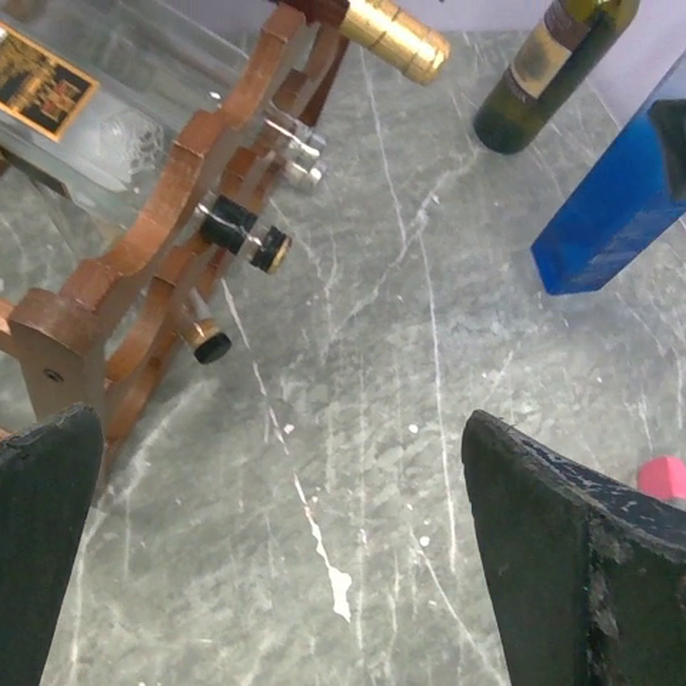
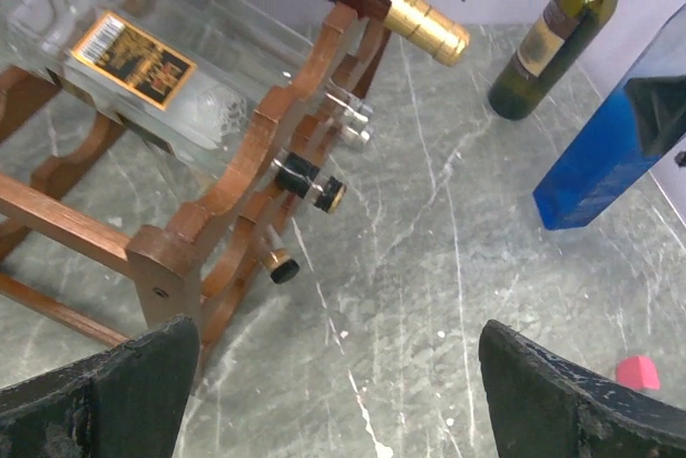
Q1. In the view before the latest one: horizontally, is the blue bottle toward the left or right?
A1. right

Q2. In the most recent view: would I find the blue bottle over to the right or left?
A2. right

